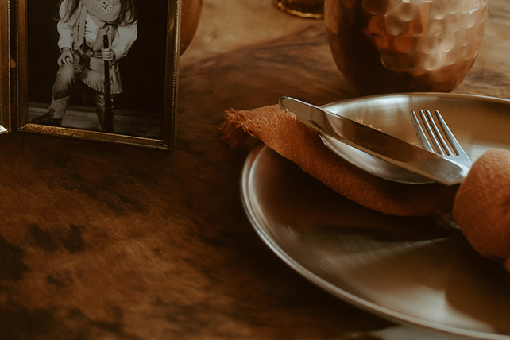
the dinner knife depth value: 73.1 cm.
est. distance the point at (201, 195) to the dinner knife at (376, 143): 8.7 cm.
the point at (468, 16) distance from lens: 79.9 cm.
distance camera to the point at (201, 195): 74.1 cm.
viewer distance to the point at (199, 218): 72.3 cm.
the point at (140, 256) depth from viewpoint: 69.8 cm.
